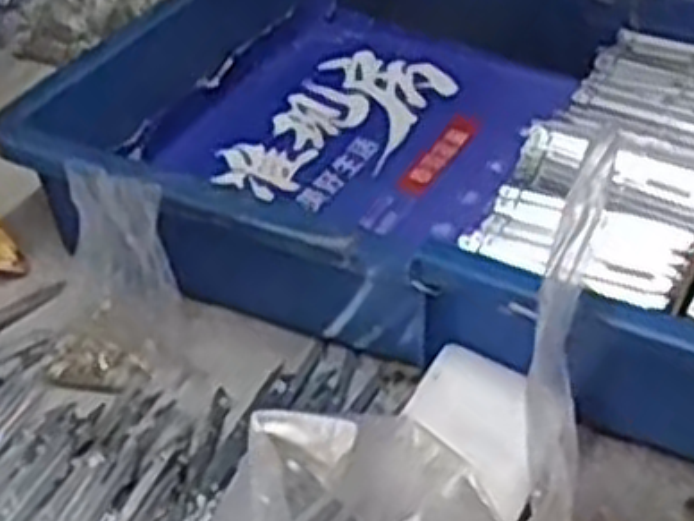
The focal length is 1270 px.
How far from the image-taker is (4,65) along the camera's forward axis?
73.8 centimetres

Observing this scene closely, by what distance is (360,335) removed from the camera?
0.566 m

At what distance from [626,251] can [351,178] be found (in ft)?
0.582

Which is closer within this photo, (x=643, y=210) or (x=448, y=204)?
(x=643, y=210)

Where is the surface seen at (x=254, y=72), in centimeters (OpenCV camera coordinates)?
(-5.0, -10.4, 72.2)

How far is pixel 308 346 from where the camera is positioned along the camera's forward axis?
57.0cm

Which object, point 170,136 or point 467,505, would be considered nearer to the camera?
point 467,505

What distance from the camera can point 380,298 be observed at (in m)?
0.544

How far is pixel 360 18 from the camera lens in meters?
0.774

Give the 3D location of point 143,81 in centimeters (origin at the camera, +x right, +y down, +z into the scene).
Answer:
(-10.2, -9.0, 67.0)

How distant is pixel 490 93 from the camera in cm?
72.6

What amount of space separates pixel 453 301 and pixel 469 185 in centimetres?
17.3

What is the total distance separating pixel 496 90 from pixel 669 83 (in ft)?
0.369

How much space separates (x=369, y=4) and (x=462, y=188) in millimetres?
166

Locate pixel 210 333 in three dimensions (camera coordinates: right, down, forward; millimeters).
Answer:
(-61, 34, 584)

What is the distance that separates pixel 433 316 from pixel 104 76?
234 millimetres

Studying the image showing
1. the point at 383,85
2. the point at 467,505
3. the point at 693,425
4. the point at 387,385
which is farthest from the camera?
the point at 383,85

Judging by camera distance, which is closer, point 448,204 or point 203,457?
point 203,457

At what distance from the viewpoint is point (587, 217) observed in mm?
407

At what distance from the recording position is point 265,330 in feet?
1.901

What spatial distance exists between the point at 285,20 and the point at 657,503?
380mm

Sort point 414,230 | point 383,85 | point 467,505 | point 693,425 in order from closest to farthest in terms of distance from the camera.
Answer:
1. point 467,505
2. point 693,425
3. point 414,230
4. point 383,85

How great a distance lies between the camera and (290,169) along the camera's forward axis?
2.217 feet
